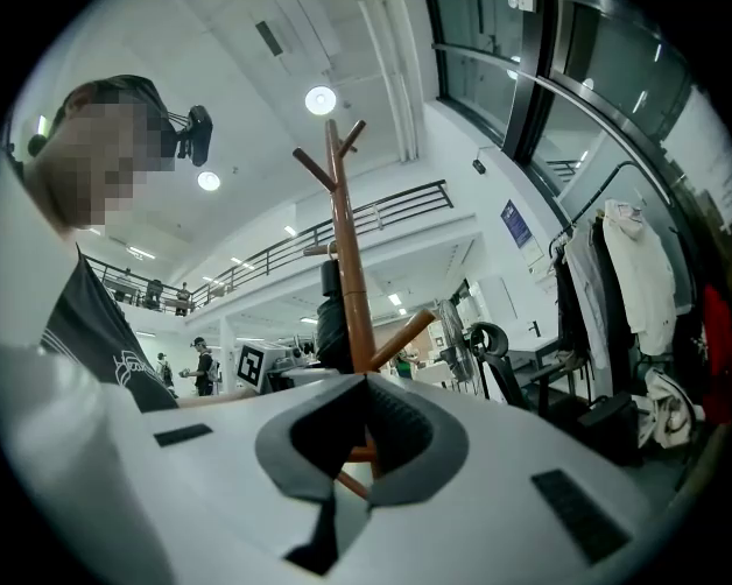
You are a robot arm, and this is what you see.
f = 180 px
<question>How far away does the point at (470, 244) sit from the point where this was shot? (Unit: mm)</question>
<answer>2630 millimeters</answer>
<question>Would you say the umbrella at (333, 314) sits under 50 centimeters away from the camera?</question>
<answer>yes</answer>
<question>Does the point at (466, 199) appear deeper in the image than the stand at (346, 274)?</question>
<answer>yes</answer>
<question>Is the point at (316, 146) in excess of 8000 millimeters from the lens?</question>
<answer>no</answer>
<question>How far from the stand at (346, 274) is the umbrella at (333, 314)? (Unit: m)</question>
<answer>0.058 meters</answer>
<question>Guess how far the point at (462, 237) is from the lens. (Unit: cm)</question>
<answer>227.5 centimeters</answer>
